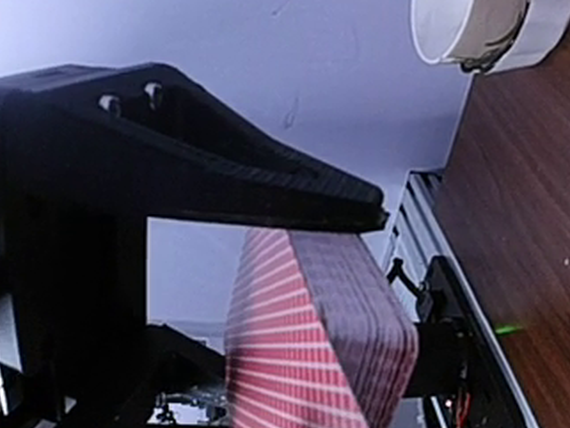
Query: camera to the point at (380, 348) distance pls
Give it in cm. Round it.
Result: Approx. 9 centimetres
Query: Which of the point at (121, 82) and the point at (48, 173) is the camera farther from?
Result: The point at (121, 82)
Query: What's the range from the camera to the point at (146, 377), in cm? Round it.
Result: Approx. 18 centimetres
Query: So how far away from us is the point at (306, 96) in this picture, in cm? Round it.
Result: Approx. 56 centimetres
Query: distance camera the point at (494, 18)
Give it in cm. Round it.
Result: Approx. 34 centimetres
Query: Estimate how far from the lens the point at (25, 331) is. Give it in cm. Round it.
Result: Approx. 13 centimetres
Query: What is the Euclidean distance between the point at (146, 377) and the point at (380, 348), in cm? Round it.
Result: Approx. 11 centimetres
